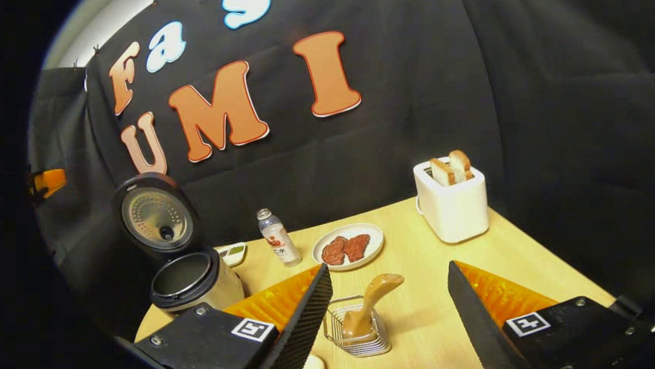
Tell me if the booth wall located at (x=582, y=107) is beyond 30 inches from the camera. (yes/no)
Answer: no
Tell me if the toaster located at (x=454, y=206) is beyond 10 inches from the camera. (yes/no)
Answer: yes
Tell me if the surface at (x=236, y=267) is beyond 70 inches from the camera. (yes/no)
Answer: no
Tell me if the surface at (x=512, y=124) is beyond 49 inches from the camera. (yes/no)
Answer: no
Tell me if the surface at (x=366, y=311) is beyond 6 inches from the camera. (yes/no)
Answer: yes
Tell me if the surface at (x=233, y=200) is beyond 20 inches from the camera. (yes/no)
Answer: yes
